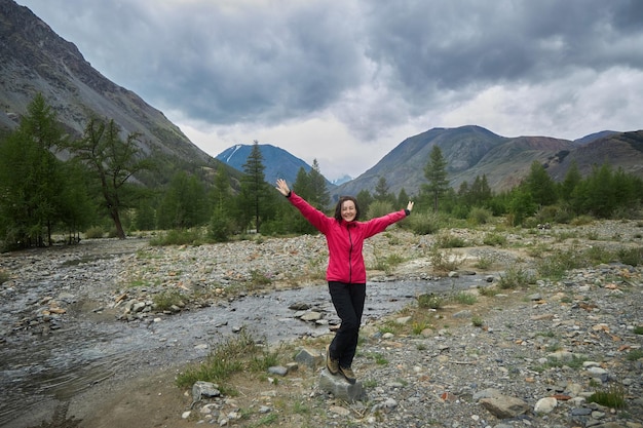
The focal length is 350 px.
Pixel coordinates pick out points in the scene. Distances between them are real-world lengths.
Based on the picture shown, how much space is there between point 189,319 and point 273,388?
496cm

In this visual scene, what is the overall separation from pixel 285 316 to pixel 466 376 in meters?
5.42

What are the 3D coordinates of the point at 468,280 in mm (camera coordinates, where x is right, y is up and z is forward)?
(5504, -2493, 12961)

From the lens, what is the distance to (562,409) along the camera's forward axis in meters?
3.95

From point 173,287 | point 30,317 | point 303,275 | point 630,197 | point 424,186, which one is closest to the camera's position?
point 30,317

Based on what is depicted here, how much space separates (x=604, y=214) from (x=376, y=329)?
4480cm

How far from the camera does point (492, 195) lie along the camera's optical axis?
74562mm

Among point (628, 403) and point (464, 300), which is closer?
point (628, 403)

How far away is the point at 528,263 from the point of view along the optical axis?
15.1 m

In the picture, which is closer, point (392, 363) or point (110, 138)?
point (392, 363)

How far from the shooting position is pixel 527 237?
899 inches

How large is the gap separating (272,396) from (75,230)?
28110mm

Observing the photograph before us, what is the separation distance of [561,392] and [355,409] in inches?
101

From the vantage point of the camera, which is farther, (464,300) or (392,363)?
(464,300)

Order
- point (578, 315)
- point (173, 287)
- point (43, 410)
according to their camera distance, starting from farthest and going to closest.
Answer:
point (173, 287) > point (578, 315) > point (43, 410)

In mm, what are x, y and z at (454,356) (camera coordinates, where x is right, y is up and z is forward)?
(2244, -2409, 5855)

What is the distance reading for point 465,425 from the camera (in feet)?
12.7

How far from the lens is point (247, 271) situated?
14688 millimetres

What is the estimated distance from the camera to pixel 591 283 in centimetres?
968

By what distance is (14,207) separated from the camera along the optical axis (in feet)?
70.3

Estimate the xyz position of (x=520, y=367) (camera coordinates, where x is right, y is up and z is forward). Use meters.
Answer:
(2.95, -2.28, 5.14)

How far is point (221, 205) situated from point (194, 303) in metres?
27.6

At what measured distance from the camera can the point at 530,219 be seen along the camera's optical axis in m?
32.2
